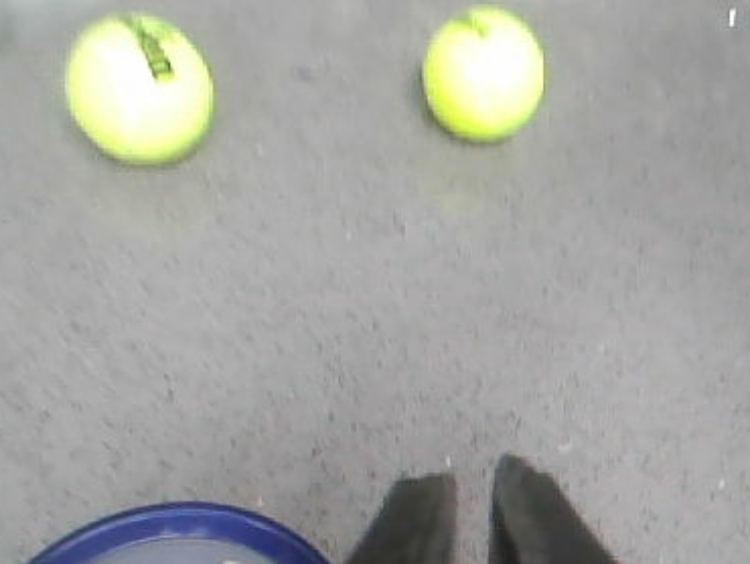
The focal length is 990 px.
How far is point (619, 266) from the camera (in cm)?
54.1
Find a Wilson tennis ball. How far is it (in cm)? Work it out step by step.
Location: (140, 92)
Edges: (65, 89), (213, 89)
Size in pixels = 213 - 65 = 148 px
True size: about 6.7 cm
Distance = focal length * true size / size in pixels = 990 * 6.7 / 148 = 44.8 cm
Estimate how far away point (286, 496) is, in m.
0.43
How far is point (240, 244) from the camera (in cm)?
49.8
